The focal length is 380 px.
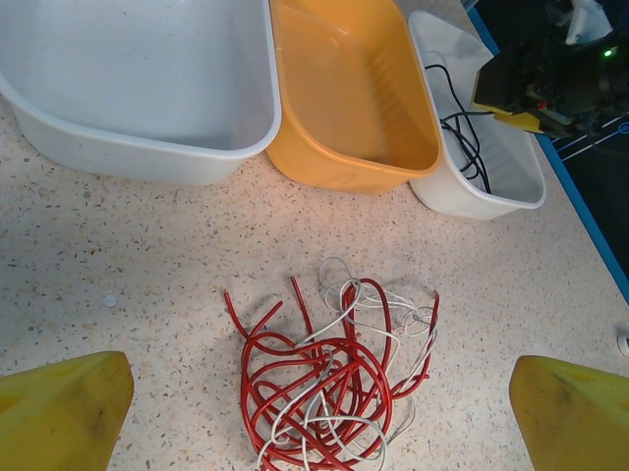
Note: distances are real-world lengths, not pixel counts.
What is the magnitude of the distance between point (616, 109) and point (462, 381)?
257 mm

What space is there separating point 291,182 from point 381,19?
0.761ft

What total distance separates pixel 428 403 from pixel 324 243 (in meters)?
0.158

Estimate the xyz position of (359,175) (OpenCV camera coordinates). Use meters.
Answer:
(0.036, -0.048, 0.305)

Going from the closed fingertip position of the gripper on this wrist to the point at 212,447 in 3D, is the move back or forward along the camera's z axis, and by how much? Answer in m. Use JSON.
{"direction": "forward", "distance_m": 0.132}

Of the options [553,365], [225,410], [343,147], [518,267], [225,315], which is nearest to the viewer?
[553,365]

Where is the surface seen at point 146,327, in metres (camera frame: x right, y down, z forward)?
(-0.102, 0.056, 0.233)

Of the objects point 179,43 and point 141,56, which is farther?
point 179,43

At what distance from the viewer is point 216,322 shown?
0.254 m

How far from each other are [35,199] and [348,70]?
0.328m

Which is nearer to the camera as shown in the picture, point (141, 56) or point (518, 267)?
point (141, 56)

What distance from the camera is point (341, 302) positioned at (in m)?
0.303

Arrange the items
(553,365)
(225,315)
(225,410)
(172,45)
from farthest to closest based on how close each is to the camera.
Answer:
1. (172,45)
2. (225,315)
3. (225,410)
4. (553,365)

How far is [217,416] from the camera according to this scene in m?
0.233

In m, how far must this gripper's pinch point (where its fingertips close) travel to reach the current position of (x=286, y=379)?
0.184

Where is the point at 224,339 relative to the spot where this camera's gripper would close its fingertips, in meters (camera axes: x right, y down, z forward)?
(-0.061, 0.035, 0.160)

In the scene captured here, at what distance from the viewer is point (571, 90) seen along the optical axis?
1.010ft

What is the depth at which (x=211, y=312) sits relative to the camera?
25.5cm

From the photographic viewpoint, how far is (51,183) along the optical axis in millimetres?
236

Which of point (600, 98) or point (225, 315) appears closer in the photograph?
point (225, 315)

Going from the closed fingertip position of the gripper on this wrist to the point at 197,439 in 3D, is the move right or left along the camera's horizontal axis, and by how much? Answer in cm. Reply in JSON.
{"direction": "left", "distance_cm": 7.0}

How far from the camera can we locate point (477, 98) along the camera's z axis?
0.374m

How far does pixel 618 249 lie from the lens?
609mm

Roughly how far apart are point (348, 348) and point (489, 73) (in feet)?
0.974

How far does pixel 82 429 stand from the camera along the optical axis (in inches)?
3.01

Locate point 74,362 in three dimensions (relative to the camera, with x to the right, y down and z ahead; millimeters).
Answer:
(-53, 28, 84)

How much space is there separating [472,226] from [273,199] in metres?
0.247
